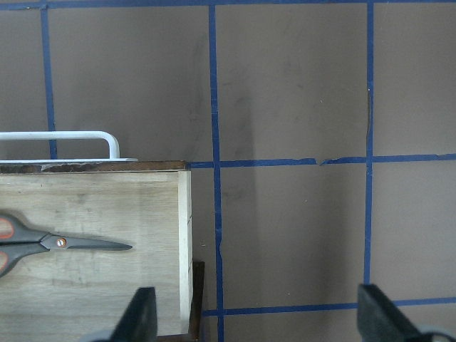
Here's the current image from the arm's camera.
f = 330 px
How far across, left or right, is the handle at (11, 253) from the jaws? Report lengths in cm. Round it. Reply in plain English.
I'd say 26 cm left.
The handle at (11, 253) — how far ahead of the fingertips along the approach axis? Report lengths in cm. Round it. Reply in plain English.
Something like 21 cm.
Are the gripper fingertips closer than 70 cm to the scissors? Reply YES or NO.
YES
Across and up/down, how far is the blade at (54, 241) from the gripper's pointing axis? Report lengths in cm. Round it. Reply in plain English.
The gripper should go 22 cm left and 4 cm down.
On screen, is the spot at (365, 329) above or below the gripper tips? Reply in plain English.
In the image, the spot at (365, 329) is below the gripper tips.
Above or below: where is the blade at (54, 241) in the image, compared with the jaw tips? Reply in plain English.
The blade at (54, 241) appears above the jaw tips in the image.
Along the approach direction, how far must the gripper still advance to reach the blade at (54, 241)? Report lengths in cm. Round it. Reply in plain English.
22 cm forward.
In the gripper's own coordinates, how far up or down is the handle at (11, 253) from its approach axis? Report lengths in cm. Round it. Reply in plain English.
Go 6 cm down.
